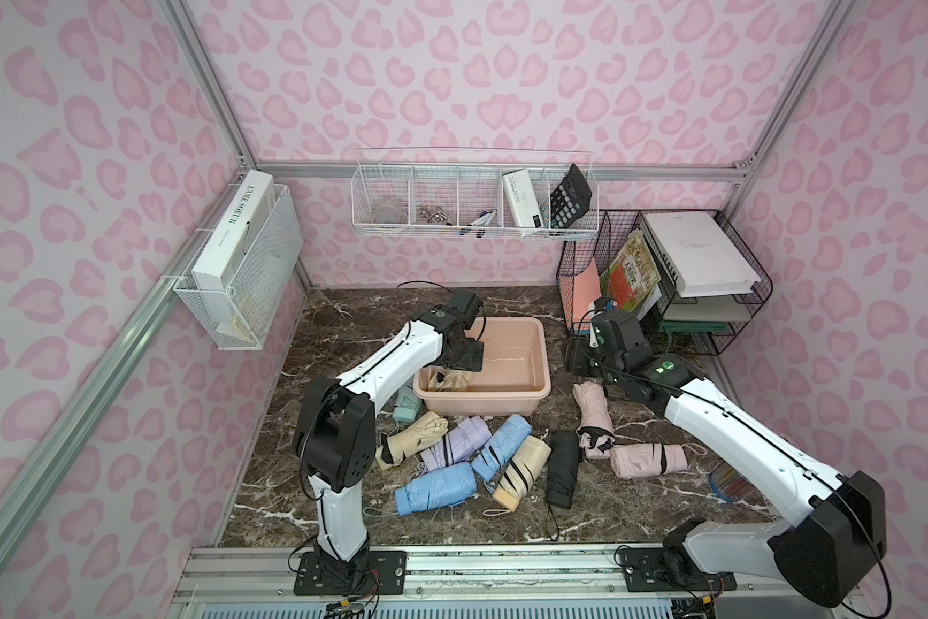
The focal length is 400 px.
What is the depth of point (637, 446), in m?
0.86
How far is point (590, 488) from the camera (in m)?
0.85
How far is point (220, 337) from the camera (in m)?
0.79
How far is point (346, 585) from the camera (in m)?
0.68
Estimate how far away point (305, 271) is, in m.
1.22
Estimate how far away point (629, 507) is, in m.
0.82
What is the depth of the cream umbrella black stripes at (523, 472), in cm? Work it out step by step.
Physical span ≈ 16.2 cm
Opposite edges: (503, 506), (543, 437)
Span in the image = √((543 - 503)² + (506 - 437)²) = 80 px
Distance from the camera = focal length × physical span / span in the image = 400 × 16.2 / 80 = 81.0 cm
